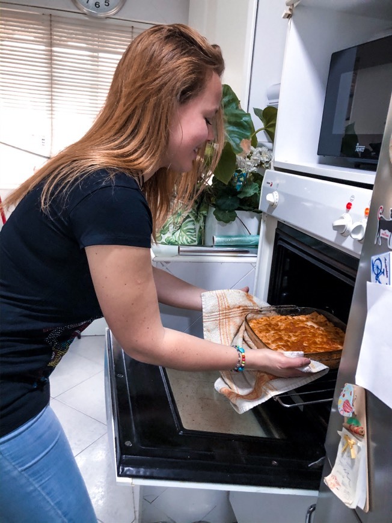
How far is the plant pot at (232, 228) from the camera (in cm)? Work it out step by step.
Edge pixels: (204, 226), (260, 226)
Real size ≈ 21.2 cm
Size in the image = 260 − 204 = 56 px
Focal length ≈ 400 px
Depth = focal length × real size ÷ size in the image = 400 × 21.2 ÷ 56 = 151.4 cm
